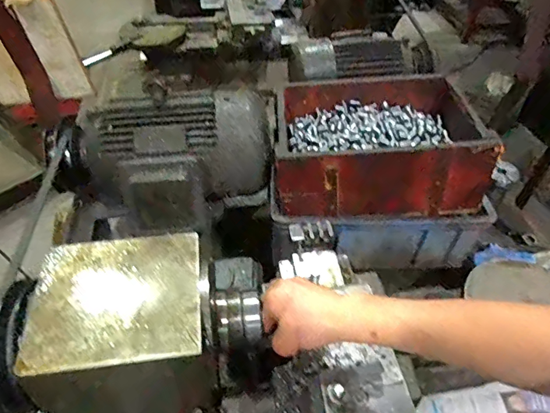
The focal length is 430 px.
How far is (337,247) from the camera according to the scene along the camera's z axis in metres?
0.820

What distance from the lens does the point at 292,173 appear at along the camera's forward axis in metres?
0.703

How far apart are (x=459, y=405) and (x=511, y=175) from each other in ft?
1.655

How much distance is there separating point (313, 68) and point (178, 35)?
0.522 metres

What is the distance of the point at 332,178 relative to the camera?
693 mm

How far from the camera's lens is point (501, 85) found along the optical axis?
2420 mm

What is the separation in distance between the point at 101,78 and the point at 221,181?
0.795 m

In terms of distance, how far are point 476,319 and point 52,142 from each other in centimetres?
69.3

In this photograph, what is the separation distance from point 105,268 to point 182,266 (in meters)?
0.088

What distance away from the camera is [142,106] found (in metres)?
0.733

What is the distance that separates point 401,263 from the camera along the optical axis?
87.4 cm

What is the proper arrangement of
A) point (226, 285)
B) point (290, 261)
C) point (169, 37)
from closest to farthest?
point (290, 261), point (226, 285), point (169, 37)

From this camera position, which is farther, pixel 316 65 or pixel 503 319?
pixel 316 65

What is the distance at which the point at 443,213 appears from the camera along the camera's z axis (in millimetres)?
776

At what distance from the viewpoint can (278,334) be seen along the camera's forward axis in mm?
461

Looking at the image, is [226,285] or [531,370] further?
[226,285]

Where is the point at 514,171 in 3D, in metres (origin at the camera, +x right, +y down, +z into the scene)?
(0.502, -0.074, 0.910)

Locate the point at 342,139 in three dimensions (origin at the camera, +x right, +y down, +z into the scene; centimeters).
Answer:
(12.5, -12.3, 79.9)

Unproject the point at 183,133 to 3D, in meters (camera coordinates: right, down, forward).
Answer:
(-0.147, -0.118, 0.701)

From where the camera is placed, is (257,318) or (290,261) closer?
(257,318)

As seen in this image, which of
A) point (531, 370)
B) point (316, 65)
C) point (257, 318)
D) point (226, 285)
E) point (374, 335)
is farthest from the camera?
point (226, 285)

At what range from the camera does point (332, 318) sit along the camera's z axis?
44.1 cm

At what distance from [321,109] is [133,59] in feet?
2.391
